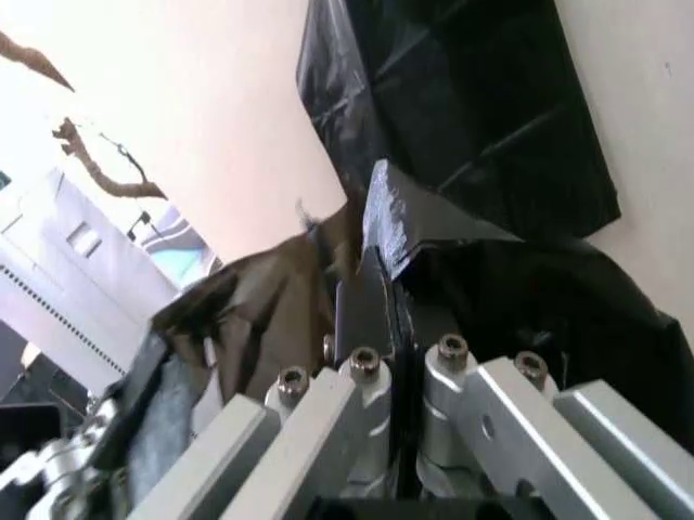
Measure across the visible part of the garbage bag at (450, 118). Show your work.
Physical size ≈ 32.4 cm
Edges: (310, 118), (590, 118)
Apparent size = 590 - 310 = 280 px
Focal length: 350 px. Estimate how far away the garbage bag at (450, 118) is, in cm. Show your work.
Depth = focal length × physical size / apparent size = 350 × 32.4 / 280 = 40.5 cm
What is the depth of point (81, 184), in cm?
115.9
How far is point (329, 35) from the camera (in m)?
0.407
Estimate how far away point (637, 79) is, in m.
0.352
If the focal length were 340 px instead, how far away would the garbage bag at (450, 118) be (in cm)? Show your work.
Depth = focal length × physical size / apparent size = 340 × 32.4 / 280 = 39.3 cm
